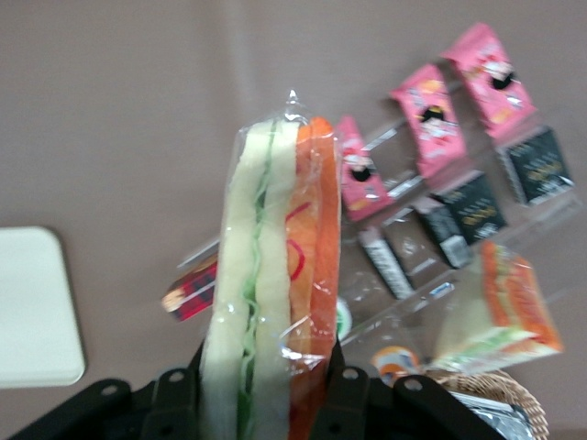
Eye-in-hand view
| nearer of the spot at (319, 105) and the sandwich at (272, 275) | The sandwich at (272, 275). |
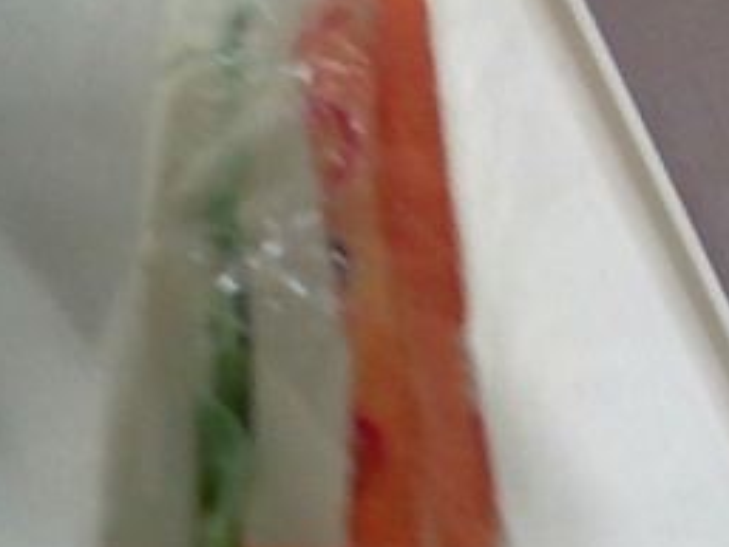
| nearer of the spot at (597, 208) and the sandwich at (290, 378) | The sandwich at (290, 378). |
